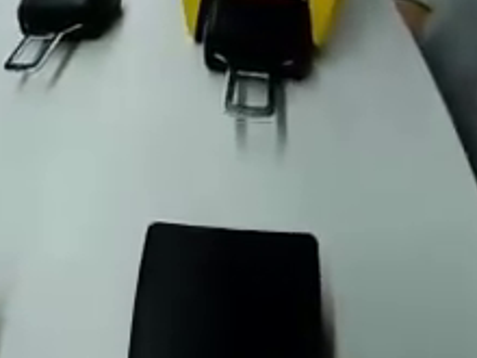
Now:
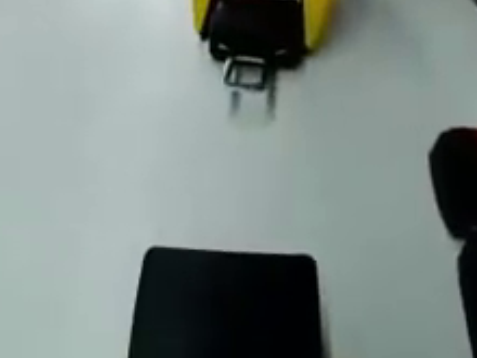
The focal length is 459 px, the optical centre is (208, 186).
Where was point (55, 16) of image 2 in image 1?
out of view
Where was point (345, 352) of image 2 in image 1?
[20, 354]
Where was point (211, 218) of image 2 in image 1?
out of view
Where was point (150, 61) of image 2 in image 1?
out of view
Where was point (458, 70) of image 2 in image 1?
hidden
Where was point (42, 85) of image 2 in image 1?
out of view
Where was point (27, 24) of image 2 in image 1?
out of view
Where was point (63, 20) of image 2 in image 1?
out of view
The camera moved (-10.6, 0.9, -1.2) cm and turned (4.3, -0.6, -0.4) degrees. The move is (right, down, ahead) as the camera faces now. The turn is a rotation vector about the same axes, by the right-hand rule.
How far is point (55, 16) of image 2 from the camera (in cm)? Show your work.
Match in image 1: out of view, so can't triangulate
Depth ~ 30.5 cm
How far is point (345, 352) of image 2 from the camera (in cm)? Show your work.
Match in image 1: (20, 354)
Lens distortion: too large to triangulate
Depth ~ 14.1 cm
